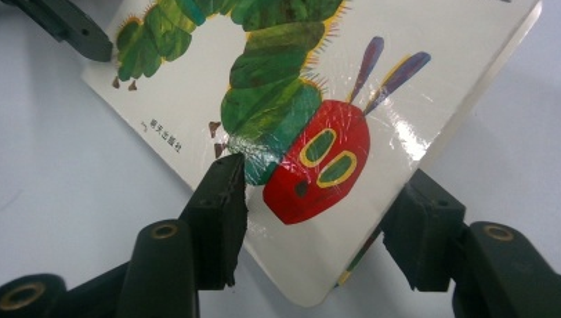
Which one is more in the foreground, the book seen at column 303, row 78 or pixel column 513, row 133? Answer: It looks like the book seen at column 303, row 78 is nearer.
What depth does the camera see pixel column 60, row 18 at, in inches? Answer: Looks like 5.6 inches.
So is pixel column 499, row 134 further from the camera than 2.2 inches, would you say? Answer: Yes
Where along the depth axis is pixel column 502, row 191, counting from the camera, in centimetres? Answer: I'd estimate 12.4 centimetres.
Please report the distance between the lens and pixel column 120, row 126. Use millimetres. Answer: Pixel column 120, row 126 sits about 169 millimetres away.
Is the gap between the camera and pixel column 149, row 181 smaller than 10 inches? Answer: Yes
